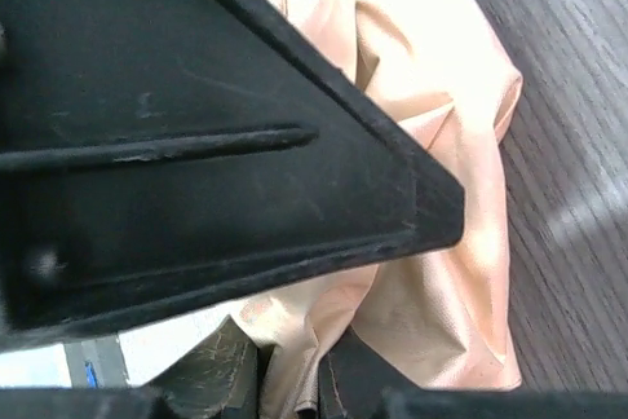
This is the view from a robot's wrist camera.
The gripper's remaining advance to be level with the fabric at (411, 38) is 0.025 m.
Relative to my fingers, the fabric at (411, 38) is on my right.
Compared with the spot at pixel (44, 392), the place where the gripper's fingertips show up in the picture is higher.
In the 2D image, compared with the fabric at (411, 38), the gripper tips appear lower.
